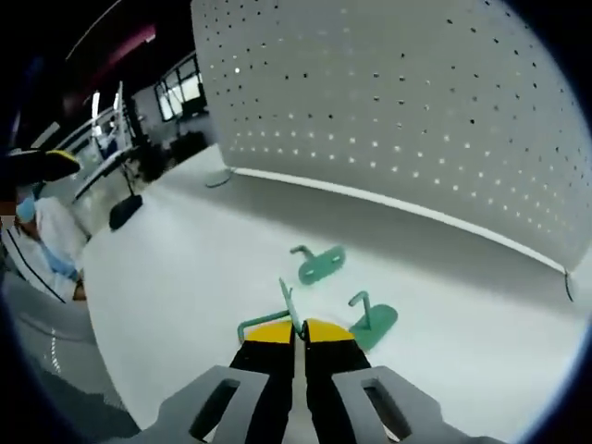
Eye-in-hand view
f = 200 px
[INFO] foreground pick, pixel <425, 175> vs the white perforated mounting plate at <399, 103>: The white perforated mounting plate at <399, 103>.
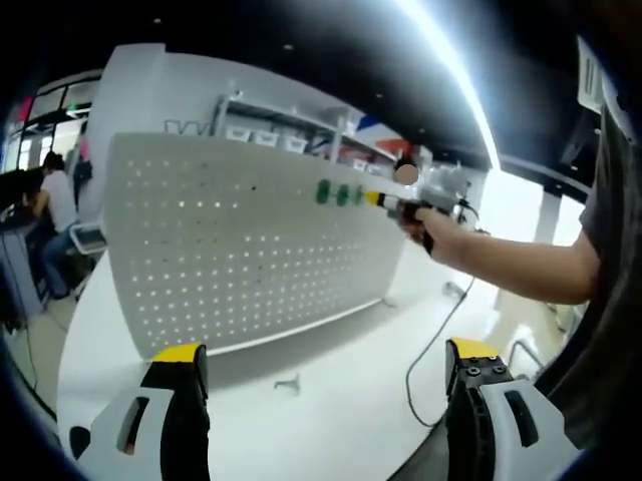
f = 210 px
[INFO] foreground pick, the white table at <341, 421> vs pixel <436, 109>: The white table at <341, 421>.
